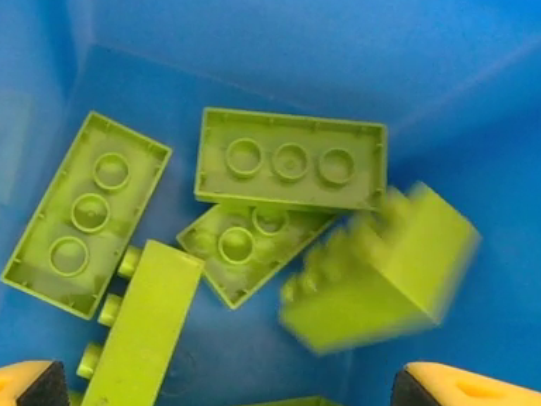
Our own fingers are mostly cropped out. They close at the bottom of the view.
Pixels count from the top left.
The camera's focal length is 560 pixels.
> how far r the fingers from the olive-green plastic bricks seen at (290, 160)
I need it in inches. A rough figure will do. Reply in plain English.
Straight-line range from the fingertips to the olive-green plastic bricks seen at (290, 160): 4 inches.
